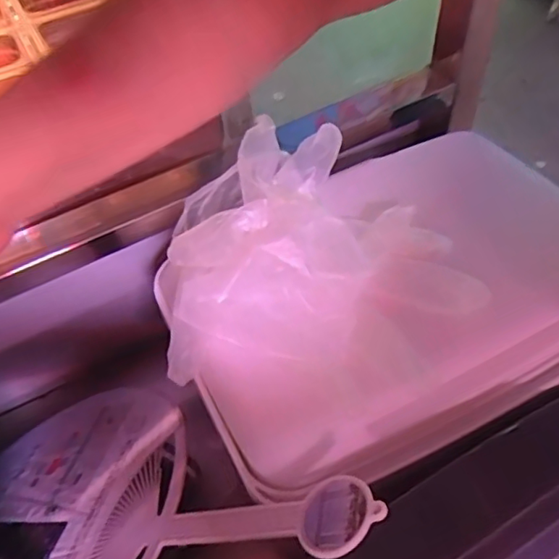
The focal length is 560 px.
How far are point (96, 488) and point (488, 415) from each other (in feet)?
0.915

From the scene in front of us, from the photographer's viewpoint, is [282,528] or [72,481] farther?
[72,481]

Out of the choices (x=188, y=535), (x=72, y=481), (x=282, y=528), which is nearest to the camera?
(x=282, y=528)

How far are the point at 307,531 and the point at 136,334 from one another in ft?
1.145

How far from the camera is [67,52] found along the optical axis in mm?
252

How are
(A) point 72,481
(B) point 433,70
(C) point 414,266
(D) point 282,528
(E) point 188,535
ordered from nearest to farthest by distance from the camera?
(D) point 282,528 < (E) point 188,535 < (C) point 414,266 < (A) point 72,481 < (B) point 433,70

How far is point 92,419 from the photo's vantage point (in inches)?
19.29

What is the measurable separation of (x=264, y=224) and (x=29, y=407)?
0.367 meters

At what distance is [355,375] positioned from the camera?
32.6 cm

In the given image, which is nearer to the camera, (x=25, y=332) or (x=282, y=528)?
(x=282, y=528)

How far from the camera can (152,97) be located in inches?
10.76

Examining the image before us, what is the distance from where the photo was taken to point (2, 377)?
1.726 ft

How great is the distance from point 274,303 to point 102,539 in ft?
0.650

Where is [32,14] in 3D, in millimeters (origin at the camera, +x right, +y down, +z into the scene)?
(-461, -495, 1030)

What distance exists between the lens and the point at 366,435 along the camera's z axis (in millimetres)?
324

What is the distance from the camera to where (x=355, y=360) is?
1.075ft

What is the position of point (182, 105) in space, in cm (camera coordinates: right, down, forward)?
(-5.0, -9.1, 29.1)

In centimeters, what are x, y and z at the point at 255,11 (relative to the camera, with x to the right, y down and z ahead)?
(-1.2, -13.8, 28.8)

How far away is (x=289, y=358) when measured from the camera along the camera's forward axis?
0.327m

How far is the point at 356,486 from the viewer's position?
293mm

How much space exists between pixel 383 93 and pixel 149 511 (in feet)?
1.403

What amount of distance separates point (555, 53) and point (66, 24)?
2143 millimetres
